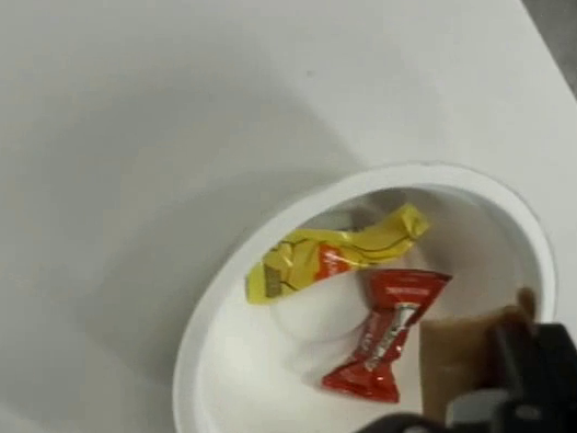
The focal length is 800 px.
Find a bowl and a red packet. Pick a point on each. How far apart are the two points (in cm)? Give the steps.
Bowl: pixel (258, 420), depth ≈ 32.9 cm
Red packet: pixel (405, 291), depth ≈ 33.4 cm
Gap across the image ≈ 8.0 cm
Depth gap = 33.4 - 32.9 = 0.5 cm
Straight-line distance = √(gap across the image² + depth gap²) = √(8.0² + 0.5²) = 8.0 cm
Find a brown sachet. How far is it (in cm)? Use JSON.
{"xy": [458, 367], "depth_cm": 16.9}
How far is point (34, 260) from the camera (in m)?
0.27
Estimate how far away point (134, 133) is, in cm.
26.9
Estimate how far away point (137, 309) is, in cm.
29.9
